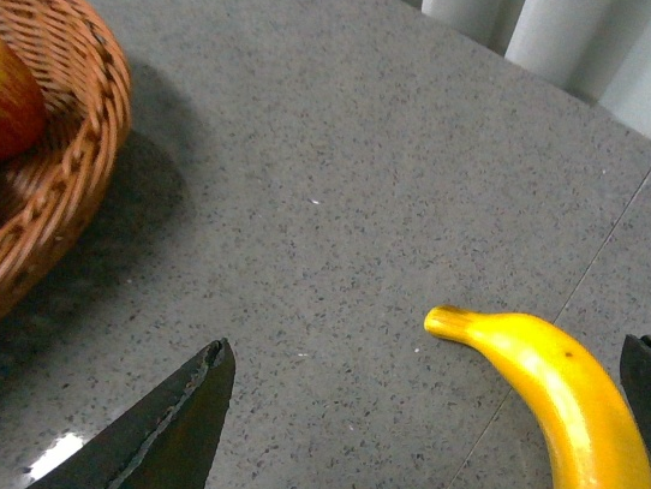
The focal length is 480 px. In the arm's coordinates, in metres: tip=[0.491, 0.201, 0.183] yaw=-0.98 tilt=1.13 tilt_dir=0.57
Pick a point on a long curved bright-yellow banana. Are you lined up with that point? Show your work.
Long curved bright-yellow banana: at (602, 470)
Spot straight below the gripper: (374, 470)
Error right in the image ≈ 0.091 m
Error up in the image ≈ -0.004 m
Image right, in the arm's axes = (cos(yaw), sin(yaw)) = (cos(-0.98), sin(-0.98)) = (0.557, -0.830)
Image up, in the arm's axes = (-sin(yaw), cos(yaw)) = (0.830, 0.557)
Move = error right · image right + error up · image up = 0.091 · (0.557, -0.830) + (-0.004) · (0.830, 0.557) = (0.047, -0.078) m
New position = tip + move = (0.491, 0.201) + (0.047, -0.078) = (0.538, 0.123) m
Distance to move = √(0.047² + (-0.078)²) = 0.091 m
Lined up (within 0.02 m)? 0.091 ≥ 0.02, so no
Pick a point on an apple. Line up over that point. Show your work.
Apple: at (17, 105)
Spot straight below the gripper: (374, 470)
Error right in the image ≈ -0.195 m
Error up in the image ≈ 0.160 m
Image right, in the arm's axes = (cos(yaw), sin(yaw)) = (cos(-0.98), sin(-0.98)) = (0.557, -0.830)
Image up, in the arm's axes = (-sin(yaw), cos(yaw)) = (0.830, 0.557)
Move = error right · image right + error up · image up = -0.195 · (0.557, -0.830) + 0.160 · (0.830, 0.557) = (0.024, 0.251) m
New position = tip + move = (0.491, 0.201) + (0.024, 0.251) = (0.515, 0.452) m
Distance to move = √(0.024² + 0.251²) = 0.252 m
Already lined up (within 0.02 m)? 0.252 ≥ 0.02, so no
